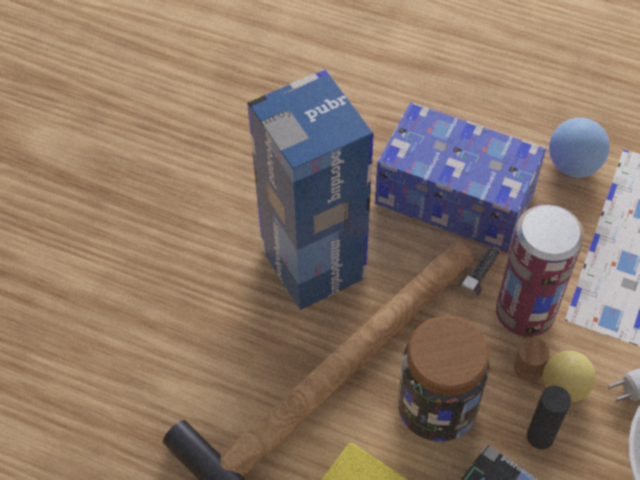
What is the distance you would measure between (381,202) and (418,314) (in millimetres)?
122

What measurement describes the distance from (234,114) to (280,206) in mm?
252

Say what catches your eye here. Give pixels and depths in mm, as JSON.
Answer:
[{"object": "box", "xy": [312, 186], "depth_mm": 795}, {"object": "jar", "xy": [443, 378], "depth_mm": 788}]

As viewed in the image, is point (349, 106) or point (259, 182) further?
point (259, 182)

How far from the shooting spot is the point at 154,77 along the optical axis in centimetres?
109.5

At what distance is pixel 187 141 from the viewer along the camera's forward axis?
3.438 feet

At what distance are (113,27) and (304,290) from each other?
411 mm

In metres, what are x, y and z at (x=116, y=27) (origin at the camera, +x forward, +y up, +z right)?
(1.136, 0.231, -0.221)

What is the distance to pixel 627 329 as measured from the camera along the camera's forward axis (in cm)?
92.6

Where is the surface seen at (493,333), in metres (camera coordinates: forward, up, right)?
(0.925, -0.083, 0.153)

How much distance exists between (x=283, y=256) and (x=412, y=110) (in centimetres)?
19.5

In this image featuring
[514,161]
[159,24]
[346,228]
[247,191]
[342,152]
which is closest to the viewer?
[342,152]

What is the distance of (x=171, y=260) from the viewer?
97.0cm

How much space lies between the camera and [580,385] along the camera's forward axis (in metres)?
0.857

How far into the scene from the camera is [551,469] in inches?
33.67

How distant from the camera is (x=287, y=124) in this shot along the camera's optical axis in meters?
0.787

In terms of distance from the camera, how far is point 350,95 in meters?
1.079
